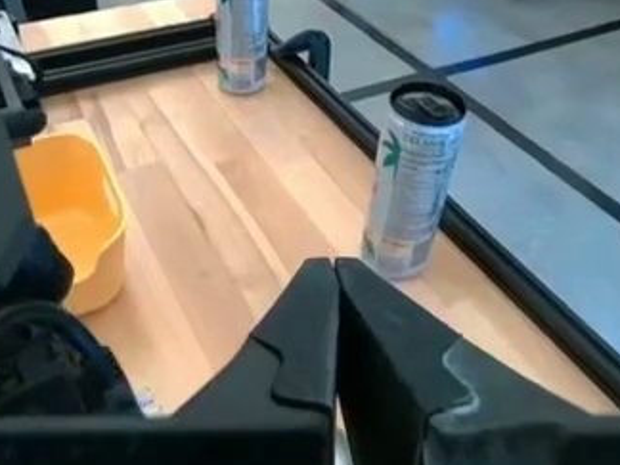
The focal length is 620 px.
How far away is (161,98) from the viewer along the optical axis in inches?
27.24

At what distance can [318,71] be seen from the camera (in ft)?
2.524

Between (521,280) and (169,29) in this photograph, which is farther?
(169,29)

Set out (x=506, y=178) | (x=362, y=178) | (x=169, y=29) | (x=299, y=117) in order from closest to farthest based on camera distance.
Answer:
1. (x=362, y=178)
2. (x=299, y=117)
3. (x=169, y=29)
4. (x=506, y=178)

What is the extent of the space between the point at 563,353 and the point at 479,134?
70.91 inches

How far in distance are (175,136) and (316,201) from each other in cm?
17.5

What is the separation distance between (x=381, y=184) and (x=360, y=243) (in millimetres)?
93

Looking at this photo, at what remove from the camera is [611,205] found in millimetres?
1947

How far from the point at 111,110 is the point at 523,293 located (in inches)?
18.10

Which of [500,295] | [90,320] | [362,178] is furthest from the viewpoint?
[362,178]

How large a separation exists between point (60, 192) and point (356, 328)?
0.494 m

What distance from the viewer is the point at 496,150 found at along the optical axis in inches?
83.59

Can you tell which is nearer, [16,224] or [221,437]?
[221,437]

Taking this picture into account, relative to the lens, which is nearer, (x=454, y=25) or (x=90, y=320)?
(x=90, y=320)

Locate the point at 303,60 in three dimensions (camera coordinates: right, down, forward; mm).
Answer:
(-9, -209, 739)

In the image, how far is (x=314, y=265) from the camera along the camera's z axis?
0.106m

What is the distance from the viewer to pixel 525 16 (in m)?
2.922

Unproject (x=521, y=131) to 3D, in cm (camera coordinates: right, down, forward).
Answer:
(74.4, -36.2, 221.0)

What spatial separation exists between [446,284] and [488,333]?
0.054m

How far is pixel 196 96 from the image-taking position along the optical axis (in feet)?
2.297

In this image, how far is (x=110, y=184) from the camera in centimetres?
48.2

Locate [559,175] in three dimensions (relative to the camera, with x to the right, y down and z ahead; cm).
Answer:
(80.6, -18.9, 204.1)

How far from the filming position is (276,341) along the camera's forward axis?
0.075 m
